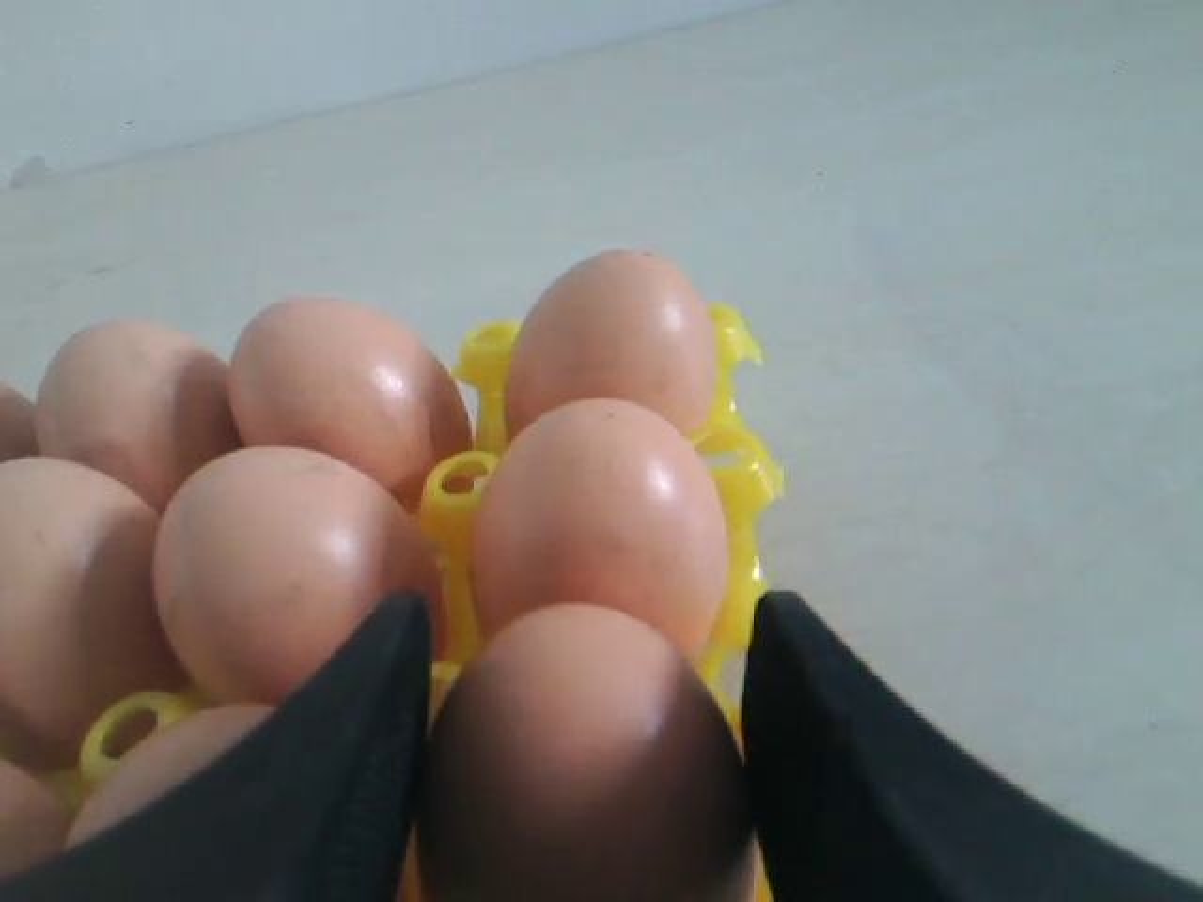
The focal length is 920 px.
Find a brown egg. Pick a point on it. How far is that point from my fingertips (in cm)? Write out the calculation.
Where the fingertips would meet: pixel (593, 658), depth ≈ 12.0 cm
Brown egg: pixel (583, 778), depth ≈ 8.7 cm
Ahead = object depth − fingertip depth = 8.7 − 12.0 = -3.3 cm
Right of the fingertips ≈ -0.1 cm
Down from the fingertips ≈ 0.3 cm
Distance = √(ahead² + right² + down²) = √((-3.3)² + (-0.1)² + 0.3²) = 3.3 cm
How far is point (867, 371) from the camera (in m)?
0.248
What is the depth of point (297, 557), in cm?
14.4
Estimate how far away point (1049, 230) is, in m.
0.280
